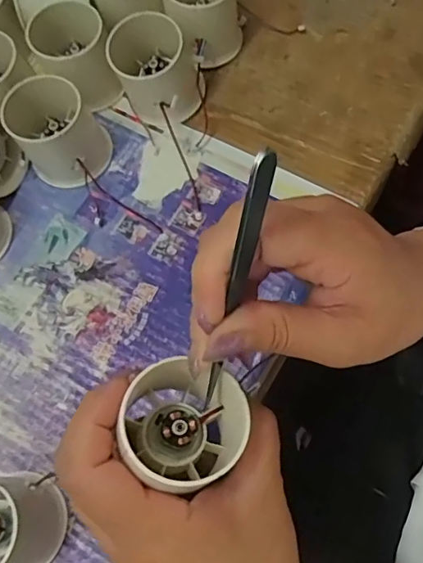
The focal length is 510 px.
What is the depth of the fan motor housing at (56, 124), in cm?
34.4
